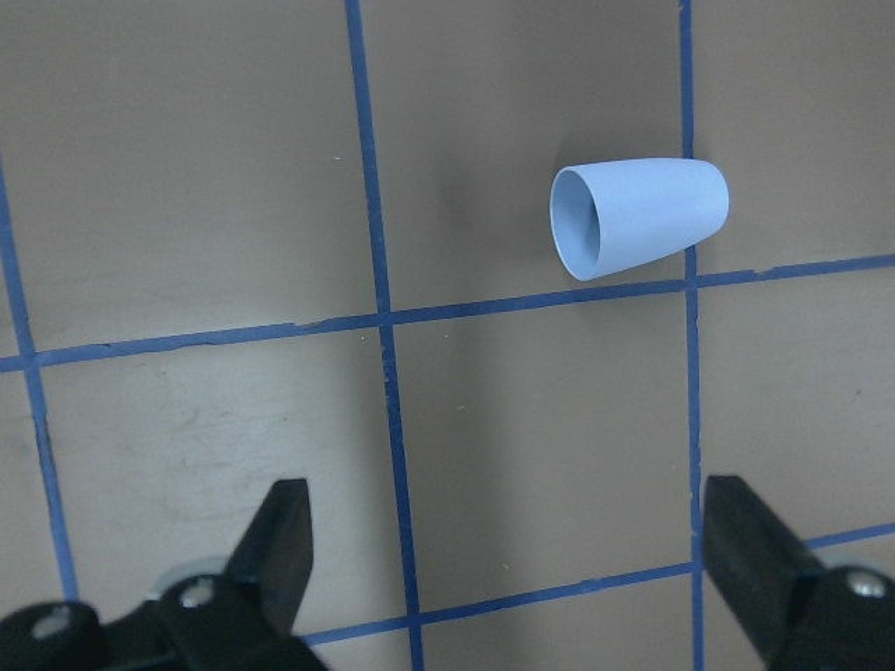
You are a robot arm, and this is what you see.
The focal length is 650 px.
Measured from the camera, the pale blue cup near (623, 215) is 17 inches away.
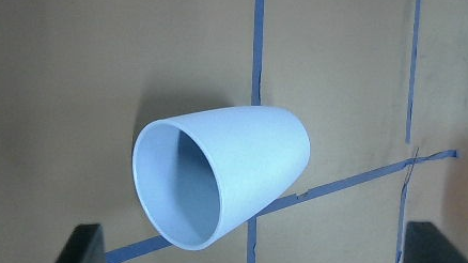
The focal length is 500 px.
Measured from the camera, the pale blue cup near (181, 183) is 13 inches away.
